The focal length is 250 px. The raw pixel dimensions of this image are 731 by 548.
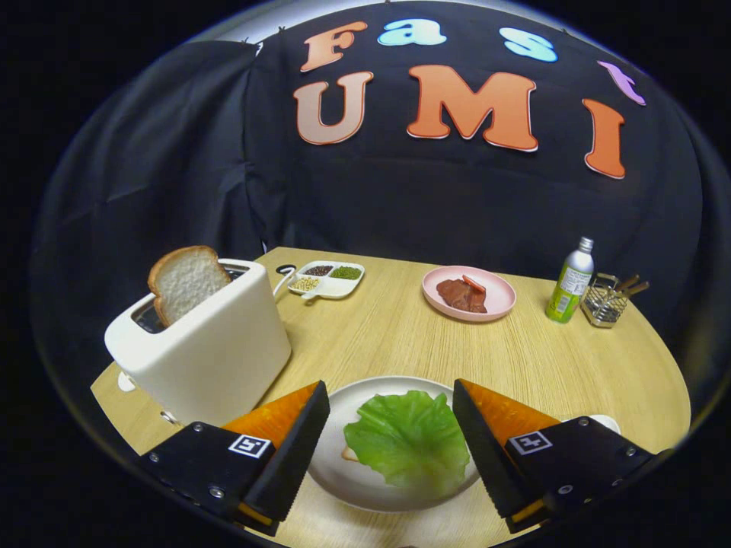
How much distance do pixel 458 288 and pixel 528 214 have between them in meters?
0.373

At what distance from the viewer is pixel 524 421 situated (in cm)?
7.3

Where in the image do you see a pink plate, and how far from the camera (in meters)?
[499, 301], 0.486 meters

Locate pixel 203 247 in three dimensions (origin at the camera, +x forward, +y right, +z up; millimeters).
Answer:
(231, -178, 34)

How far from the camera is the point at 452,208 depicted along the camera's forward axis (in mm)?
692

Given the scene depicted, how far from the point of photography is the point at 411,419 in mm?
225

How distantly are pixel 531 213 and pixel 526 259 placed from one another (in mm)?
167

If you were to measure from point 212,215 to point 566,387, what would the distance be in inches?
46.47

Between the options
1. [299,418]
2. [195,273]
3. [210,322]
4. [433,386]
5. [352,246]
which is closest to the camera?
[299,418]

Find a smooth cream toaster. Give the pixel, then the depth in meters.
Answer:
(209, 346), 0.192 meters

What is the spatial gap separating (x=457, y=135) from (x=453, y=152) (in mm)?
65

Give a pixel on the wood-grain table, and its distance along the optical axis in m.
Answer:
[392, 335], 0.412 m

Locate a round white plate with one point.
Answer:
(354, 487)

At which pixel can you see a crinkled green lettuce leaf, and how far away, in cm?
(409, 447), 18.9 cm

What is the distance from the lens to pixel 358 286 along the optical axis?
0.585 m

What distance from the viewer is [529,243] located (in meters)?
0.630

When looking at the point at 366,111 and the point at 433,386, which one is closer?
the point at 433,386

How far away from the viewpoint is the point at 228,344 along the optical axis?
0.216 meters

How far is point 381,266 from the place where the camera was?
0.693 meters

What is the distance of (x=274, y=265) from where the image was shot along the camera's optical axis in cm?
70.4

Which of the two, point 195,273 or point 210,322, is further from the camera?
point 195,273

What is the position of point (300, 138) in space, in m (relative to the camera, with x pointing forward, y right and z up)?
(0.800, -0.263, 0.595)
